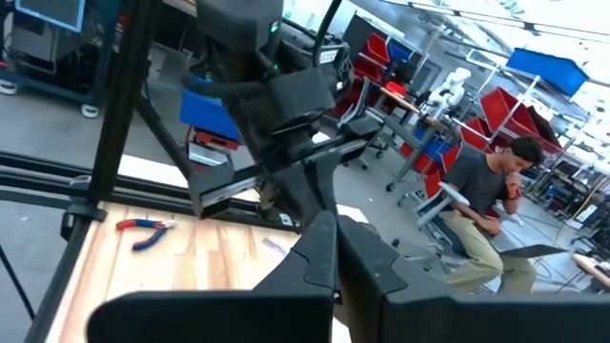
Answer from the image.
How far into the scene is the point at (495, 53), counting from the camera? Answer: 4.288 m
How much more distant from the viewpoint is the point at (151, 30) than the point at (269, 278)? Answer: 0.409 m
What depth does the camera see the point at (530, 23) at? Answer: 3.906 m
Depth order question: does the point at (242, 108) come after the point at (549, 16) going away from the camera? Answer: nope
